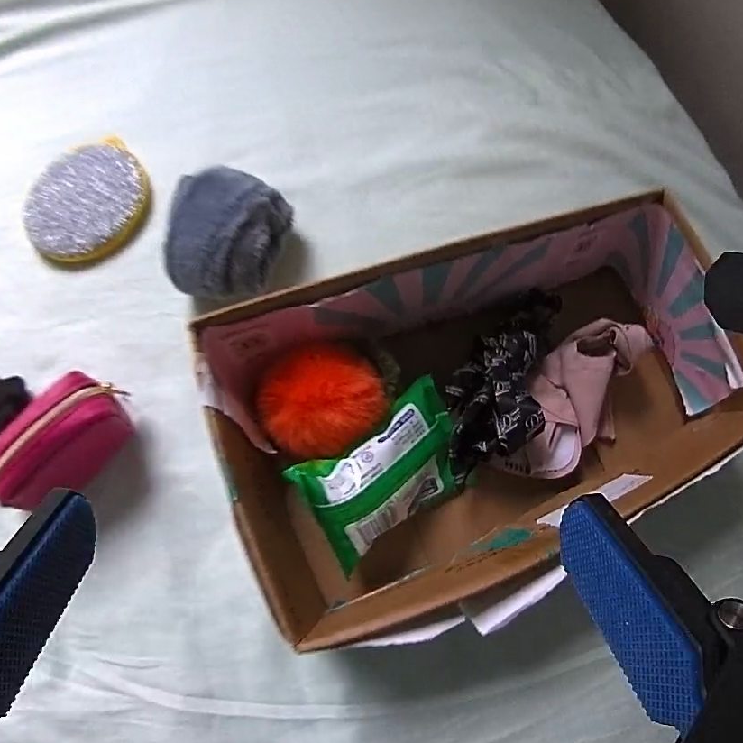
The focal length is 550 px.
Input: A puck slides from the grey sock at x=231, y=224 horizontally toward the right border of the image. Will it go over the image's central vertical line?
Output: Yes.
Input: If the wrist camera were rolled a full turn about its viewing axis before the shot, which side of the grey sock at x=231, y=224 would the green wipes pack appear on, left or right?
Output: Right.
